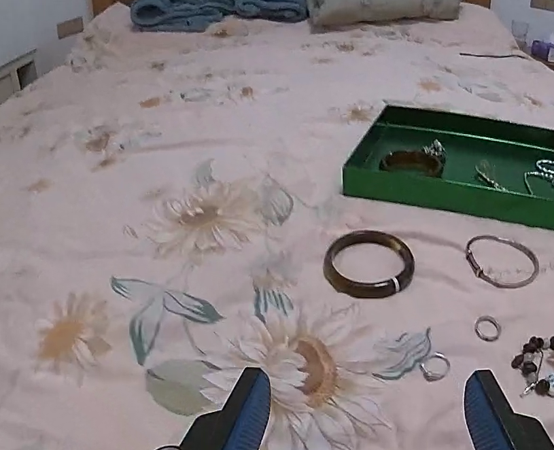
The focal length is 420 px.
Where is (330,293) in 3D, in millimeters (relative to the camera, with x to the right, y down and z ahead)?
(41, 54, 326)

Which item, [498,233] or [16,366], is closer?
[16,366]

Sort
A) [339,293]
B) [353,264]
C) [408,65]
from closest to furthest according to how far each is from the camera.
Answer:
[339,293] < [353,264] < [408,65]

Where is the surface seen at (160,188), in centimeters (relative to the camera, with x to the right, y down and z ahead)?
(-14.4, -4.6, 50.0)

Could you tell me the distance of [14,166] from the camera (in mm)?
680

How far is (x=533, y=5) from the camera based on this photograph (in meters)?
1.573

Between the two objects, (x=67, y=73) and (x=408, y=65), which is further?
(x=67, y=73)

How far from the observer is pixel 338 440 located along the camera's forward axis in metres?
0.222

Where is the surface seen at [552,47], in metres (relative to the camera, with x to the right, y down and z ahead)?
(1.127, -0.812, 1.405)

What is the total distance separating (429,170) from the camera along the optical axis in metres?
0.465

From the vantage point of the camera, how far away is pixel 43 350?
301mm

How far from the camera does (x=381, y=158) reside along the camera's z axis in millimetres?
511

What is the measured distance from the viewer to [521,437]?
7.0cm

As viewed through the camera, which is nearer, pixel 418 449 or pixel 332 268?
pixel 418 449

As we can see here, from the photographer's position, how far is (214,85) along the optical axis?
2.884ft

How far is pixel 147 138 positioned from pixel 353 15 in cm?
94.9

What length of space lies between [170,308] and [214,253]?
2.88 inches

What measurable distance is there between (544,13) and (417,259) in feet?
6.662

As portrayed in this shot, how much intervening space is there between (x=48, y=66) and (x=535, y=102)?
7.571ft

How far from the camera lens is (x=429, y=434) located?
215 mm

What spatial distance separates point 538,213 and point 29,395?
0.485 meters

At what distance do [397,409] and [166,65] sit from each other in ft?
3.869

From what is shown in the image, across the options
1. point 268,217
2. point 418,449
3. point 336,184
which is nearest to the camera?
point 418,449
